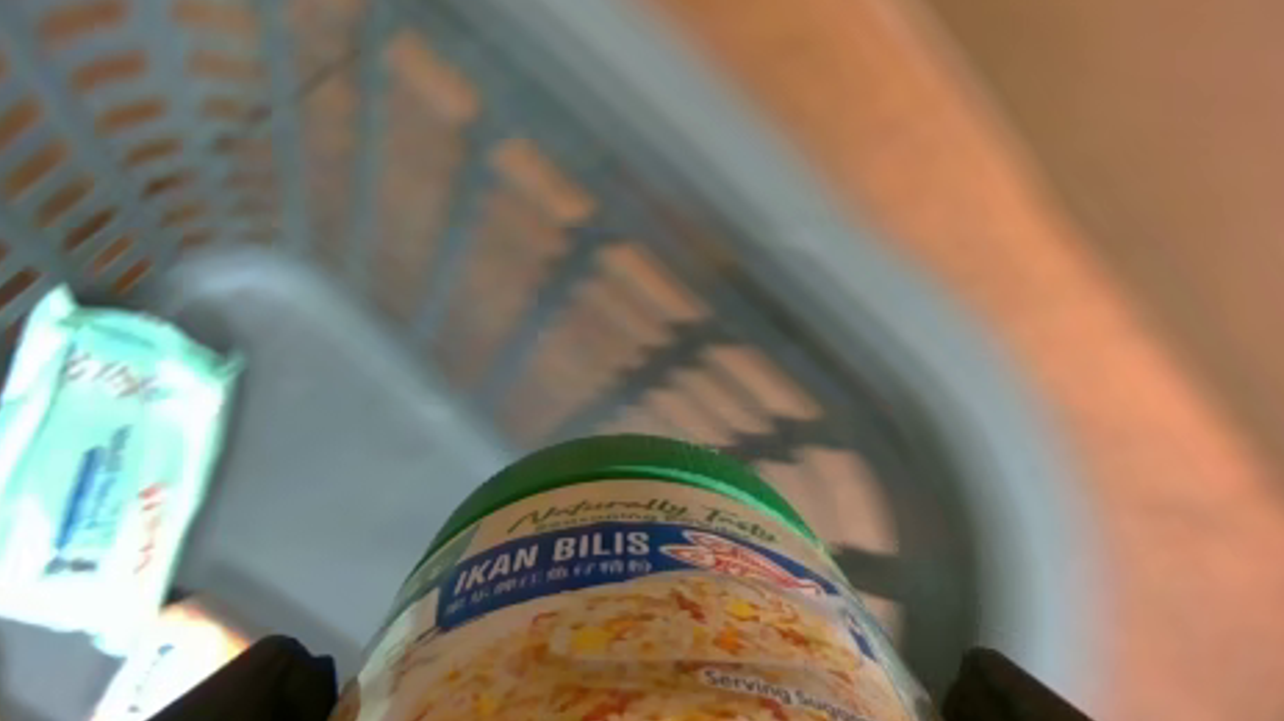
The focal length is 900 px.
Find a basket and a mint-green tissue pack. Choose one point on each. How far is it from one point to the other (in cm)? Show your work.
Basket: pixel (278, 103), depth ≈ 27.1 cm
Mint-green tissue pack: pixel (101, 453), depth ≈ 32.5 cm
Difference across the image ≈ 14.0 cm
Depth difference = 32.5 − 27.1 = 5.4 cm
Total distance = √(difference across the image² + depth difference²) = √(14.0² + 5.4²) = 15.0 cm
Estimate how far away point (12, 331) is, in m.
0.309
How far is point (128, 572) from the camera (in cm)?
32.7
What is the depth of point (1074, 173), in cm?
54.6
